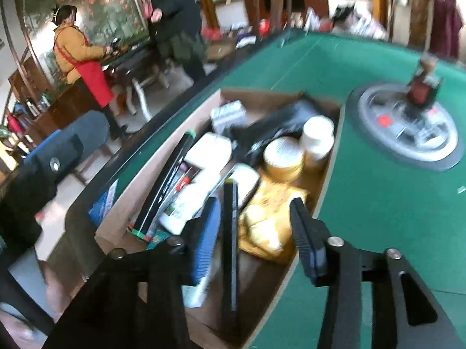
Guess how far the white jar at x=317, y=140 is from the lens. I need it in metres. 0.19
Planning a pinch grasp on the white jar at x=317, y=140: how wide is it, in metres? 0.04
